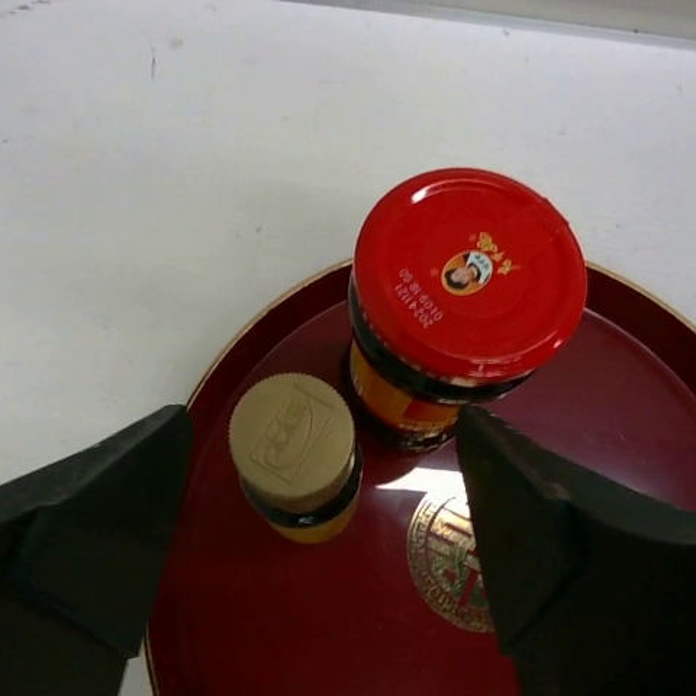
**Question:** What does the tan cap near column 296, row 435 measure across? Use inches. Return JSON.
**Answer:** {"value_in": 1.1}

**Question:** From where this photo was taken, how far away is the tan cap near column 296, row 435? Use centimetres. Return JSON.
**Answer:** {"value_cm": 12.4}

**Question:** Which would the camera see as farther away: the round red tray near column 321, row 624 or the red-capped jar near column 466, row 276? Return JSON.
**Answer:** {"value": "round red tray"}

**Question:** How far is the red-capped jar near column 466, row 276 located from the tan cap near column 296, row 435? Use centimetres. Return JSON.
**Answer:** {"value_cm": 6.8}

